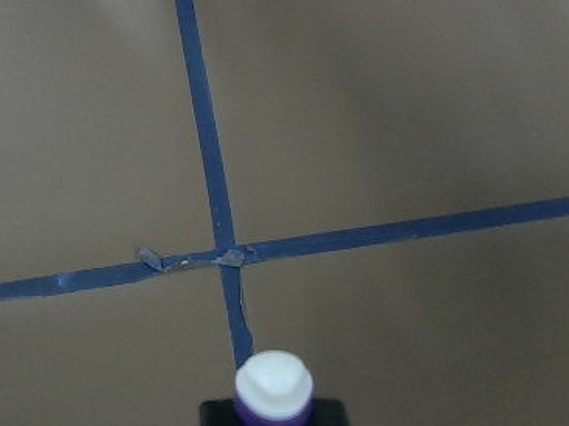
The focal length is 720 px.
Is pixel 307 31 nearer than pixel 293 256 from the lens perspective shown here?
No

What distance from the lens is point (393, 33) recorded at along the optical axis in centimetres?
38.6

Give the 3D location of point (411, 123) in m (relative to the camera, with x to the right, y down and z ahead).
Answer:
(0.064, -0.046, 0.368)

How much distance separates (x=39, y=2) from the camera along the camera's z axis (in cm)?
36.8

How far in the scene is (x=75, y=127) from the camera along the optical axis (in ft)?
1.13

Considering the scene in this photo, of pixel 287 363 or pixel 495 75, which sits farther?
pixel 495 75

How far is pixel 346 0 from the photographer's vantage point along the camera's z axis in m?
0.39

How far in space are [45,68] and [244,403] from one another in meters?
0.26

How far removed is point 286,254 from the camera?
33.5 cm

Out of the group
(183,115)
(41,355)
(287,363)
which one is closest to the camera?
(287,363)

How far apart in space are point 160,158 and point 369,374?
0.14 meters

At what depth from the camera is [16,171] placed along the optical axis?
33.3cm

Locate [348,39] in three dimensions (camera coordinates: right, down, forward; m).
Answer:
(0.033, -0.092, 0.382)

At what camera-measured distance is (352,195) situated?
350 mm

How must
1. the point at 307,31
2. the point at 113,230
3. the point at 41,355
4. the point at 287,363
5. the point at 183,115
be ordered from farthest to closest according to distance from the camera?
the point at 307,31 > the point at 183,115 > the point at 113,230 > the point at 41,355 > the point at 287,363

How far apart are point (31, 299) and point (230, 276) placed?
90 mm

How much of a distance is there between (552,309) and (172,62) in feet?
0.71

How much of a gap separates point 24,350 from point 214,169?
0.395 feet

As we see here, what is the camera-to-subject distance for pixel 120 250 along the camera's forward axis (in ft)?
1.07

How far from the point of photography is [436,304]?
336mm

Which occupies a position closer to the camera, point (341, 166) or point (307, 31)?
point (341, 166)

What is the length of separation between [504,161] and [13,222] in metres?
0.24

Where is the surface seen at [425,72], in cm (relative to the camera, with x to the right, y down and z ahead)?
(7.3, -7.4, 38.0)
